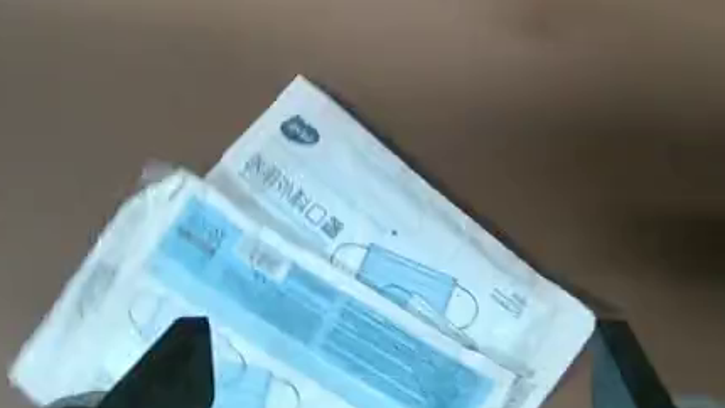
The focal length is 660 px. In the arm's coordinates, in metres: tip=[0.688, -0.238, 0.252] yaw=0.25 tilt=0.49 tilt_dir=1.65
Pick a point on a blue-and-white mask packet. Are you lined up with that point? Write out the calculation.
Blue-and-white mask packet: at (321, 312)
Spot straight below the gripper: (397, 347)
Offset right in the picture ≈ -0.043 m
Offset up in the picture ≈ 0.018 m
Picture right, in the arm's axes = (cos(yaw), sin(yaw)) = (cos(0.25), sin(0.25)) = (0.969, 0.247)
Picture up, in the arm's axes = (-sin(yaw), cos(yaw)) = (-0.247, 0.969)
Move = offset right × picture right + offset up × picture up = -0.043 × (0.969, 0.247) + 0.018 × (-0.247, 0.969) = (-0.046, 0.007) m
Goal = tip + move = (0.688, -0.238) + (-0.046, 0.007) = (0.642, -0.231) m
Length of the move = √((-0.046)² + 0.007²) = 0.047 m
Lined up (within 0.02 m)? 0.047 ≥ 0.02, so no
